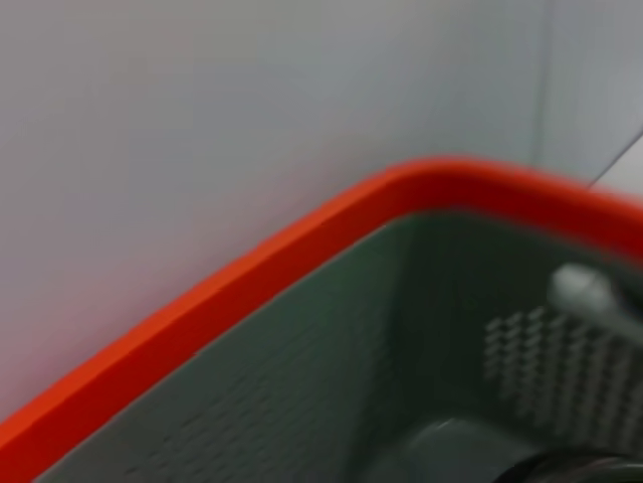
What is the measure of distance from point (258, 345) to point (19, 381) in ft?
0.30

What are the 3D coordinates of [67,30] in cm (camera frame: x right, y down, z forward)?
(-7.5, -6.5, 18.6)

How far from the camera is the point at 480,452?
0.35 m

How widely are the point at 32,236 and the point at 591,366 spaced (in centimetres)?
24.0

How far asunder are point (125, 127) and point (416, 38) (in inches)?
6.06

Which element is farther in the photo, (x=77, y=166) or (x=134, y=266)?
(x=134, y=266)

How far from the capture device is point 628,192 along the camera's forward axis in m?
0.53

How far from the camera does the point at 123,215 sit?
226 millimetres

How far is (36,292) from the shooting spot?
21.5cm

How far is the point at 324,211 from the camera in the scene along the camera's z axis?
268mm

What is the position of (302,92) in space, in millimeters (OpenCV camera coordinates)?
(-5, -65, 261)

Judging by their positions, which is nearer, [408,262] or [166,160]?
[166,160]

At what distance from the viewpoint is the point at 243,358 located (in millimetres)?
261

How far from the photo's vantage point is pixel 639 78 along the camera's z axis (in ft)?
1.72

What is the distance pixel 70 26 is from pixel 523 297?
21.6cm

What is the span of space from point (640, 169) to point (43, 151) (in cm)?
52.5

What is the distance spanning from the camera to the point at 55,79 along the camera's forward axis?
7.48 inches

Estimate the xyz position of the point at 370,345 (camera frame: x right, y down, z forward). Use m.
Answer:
(0.030, 0.054, 0.328)

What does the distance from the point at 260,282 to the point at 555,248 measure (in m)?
0.12

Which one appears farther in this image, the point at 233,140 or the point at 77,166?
the point at 233,140

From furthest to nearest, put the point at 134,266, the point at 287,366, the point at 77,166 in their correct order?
the point at 287,366 > the point at 134,266 > the point at 77,166

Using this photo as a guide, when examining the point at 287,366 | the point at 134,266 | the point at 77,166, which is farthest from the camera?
the point at 287,366

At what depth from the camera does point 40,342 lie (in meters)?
0.22
